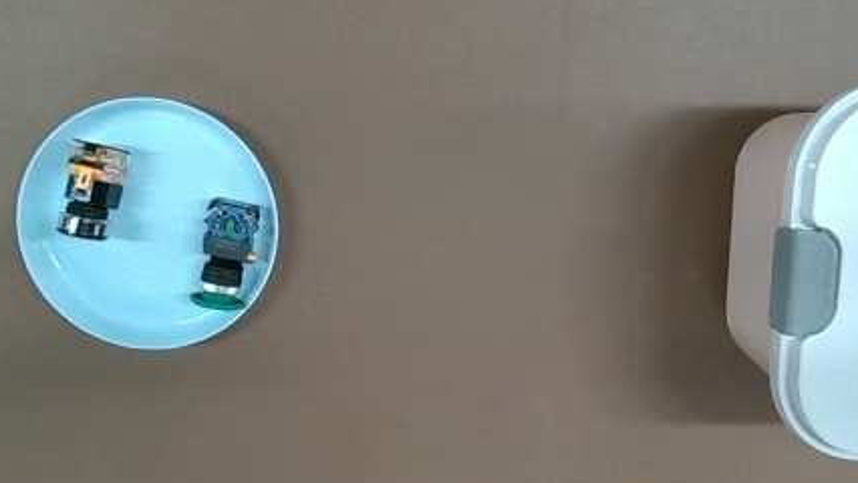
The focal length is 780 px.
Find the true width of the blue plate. 0.185 m
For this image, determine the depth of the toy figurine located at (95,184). 0.536 m
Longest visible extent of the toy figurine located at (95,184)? 0.066 m
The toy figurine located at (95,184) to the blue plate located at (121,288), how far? 0.089 m
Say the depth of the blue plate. 0.582 m
